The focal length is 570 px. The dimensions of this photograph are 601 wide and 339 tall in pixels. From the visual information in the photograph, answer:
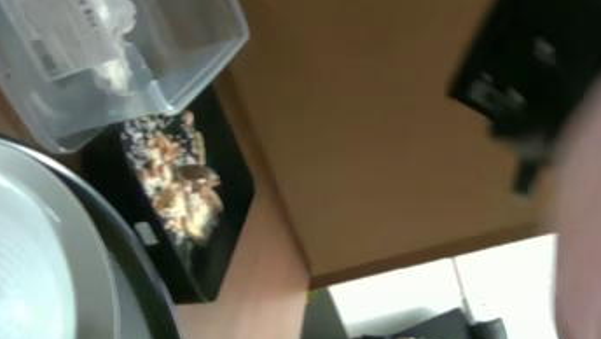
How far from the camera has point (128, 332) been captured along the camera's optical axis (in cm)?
46.6

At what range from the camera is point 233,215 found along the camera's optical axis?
71.2 cm

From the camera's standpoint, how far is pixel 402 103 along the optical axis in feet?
2.99

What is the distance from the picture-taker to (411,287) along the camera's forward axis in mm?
3411

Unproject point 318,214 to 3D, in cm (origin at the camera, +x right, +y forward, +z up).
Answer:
(3.5, 101.4, -8.1)

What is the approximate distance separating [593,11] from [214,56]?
44.5cm

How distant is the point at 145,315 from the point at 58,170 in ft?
0.49

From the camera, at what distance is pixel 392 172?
95.9 centimetres

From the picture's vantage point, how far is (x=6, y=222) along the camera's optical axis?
38.0 cm

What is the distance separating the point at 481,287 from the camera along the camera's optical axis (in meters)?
3.25

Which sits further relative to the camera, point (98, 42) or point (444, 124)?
point (444, 124)

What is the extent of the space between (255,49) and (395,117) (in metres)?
0.24

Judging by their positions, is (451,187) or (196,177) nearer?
(196,177)

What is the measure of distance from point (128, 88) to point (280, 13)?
1.660 feet

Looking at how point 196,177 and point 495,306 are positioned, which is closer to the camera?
point 196,177

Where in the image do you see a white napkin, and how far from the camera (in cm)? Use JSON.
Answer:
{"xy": [109, 9], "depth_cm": 40.0}

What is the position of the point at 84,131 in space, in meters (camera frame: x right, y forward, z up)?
(-0.168, 0.470, 0.028)

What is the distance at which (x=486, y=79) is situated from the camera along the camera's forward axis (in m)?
0.24
